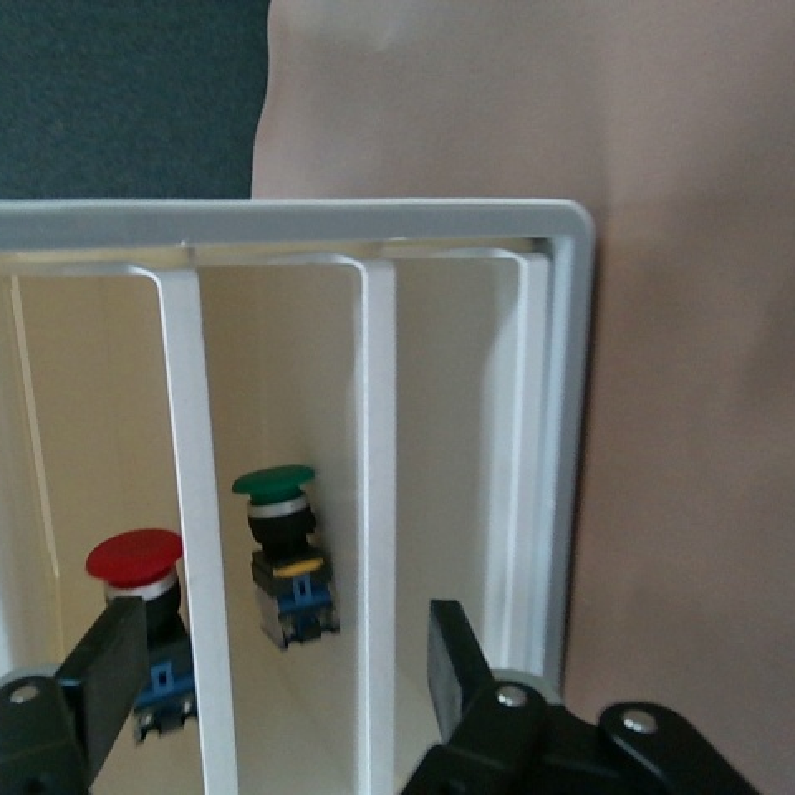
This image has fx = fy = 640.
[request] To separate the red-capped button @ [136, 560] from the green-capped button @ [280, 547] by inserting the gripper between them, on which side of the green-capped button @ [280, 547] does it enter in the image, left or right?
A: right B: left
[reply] B: left
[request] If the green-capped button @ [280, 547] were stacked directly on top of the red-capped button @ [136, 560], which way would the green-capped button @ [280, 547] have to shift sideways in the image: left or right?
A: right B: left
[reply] B: left
